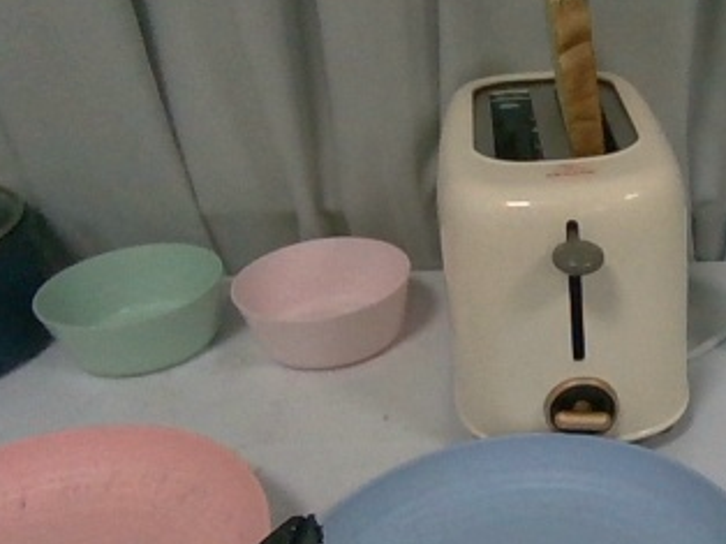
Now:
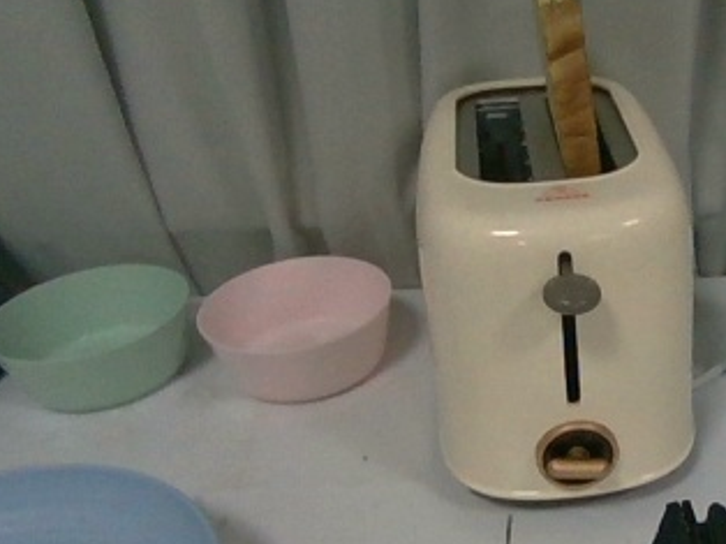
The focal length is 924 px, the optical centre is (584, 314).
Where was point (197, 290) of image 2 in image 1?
[227, 268]
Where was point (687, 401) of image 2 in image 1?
[682, 363]
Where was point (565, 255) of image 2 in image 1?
[572, 224]
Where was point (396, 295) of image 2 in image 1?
[414, 274]
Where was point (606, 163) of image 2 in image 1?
[610, 145]
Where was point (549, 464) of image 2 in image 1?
[556, 416]
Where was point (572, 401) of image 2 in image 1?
[577, 358]
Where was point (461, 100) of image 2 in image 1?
[477, 91]
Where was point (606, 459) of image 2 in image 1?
[608, 413]
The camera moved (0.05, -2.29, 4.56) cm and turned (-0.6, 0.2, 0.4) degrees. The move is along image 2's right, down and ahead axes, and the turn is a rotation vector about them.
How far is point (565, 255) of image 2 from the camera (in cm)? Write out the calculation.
In image 1: (572, 224)
Lens distortion: small
Without the rotation = (572, 224) rotated by (0.6, -0.2, -0.4) degrees = (568, 214)
Shift in y = 214 - 255 = -41 px
Pixels from centre = 214 - 314 = -100 px
Depth = (focal length × move down - pixels from centre × move ahead) / shift = (924 × (-2.29) - (-100) × 4.56) / (-41) = (-2115.96 - (-456)) / (-41) = -1659.96 / (-41) = 40.5 cm
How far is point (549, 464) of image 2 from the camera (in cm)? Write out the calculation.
In image 1: (556, 416)
Lens distortion: small
Without the rotation = (556, 416) rotated by (0.6, -0.2, -0.4) degrees = (553, 406)
Shift in y = 406 - 464 = -58 px
Pixels from centre = 406 - 314 = 92 px
Depth = (focal length × move down - pixels from centre × move ahead) / shift = (924 × (-2.29) - 92 × 4.56) / (-58) = (-2115.96 - 419.52) / (-58) = -2535.48 / (-58) = 43.7 cm
